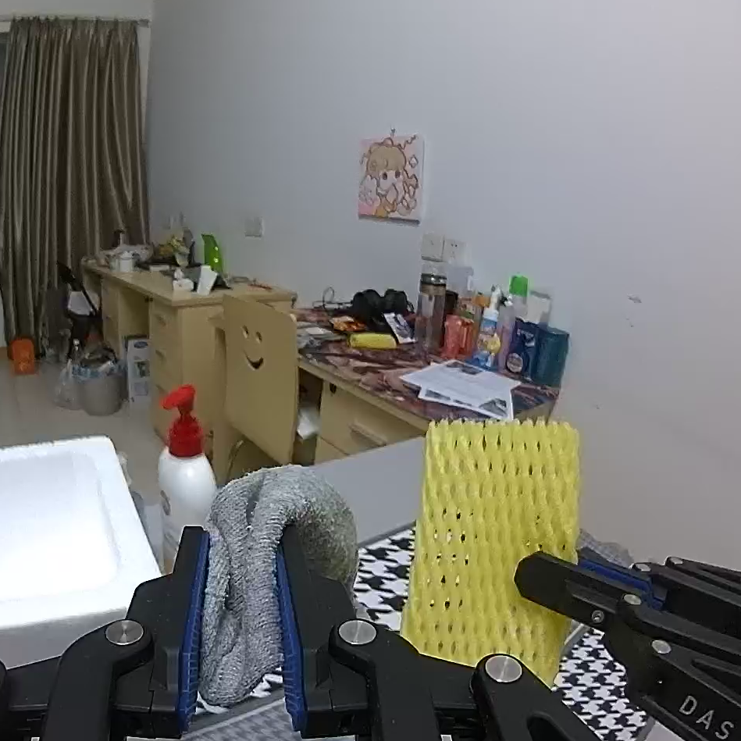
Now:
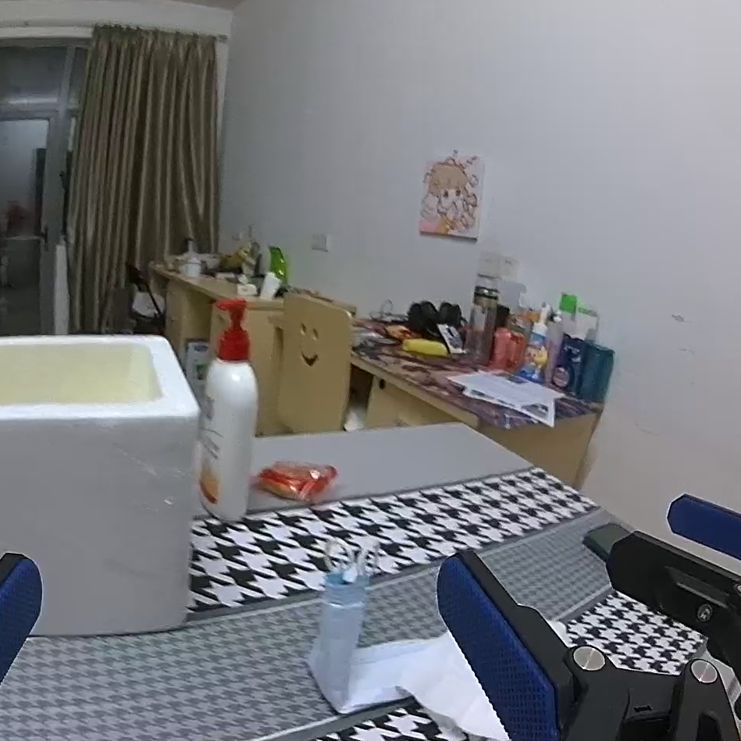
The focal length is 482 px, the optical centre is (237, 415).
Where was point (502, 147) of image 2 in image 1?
[443, 126]
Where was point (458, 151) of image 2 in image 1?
[396, 130]
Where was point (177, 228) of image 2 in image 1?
[107, 220]
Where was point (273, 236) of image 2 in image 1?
[205, 223]
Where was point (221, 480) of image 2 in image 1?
hidden
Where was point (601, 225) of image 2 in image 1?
[551, 205]
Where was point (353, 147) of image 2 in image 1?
[284, 129]
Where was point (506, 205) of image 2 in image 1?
[449, 186]
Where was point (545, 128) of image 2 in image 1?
[489, 106]
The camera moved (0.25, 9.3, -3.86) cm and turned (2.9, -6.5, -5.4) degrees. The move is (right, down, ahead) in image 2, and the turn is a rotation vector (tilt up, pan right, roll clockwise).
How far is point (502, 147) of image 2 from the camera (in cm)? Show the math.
Match in image 1: (443, 126)
Lens distortion: too large to triangulate
Depth ≈ 120.0 cm
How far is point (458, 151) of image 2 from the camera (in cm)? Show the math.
Match in image 1: (396, 130)
Lens distortion: too large to triangulate
Depth ≈ 138.2 cm
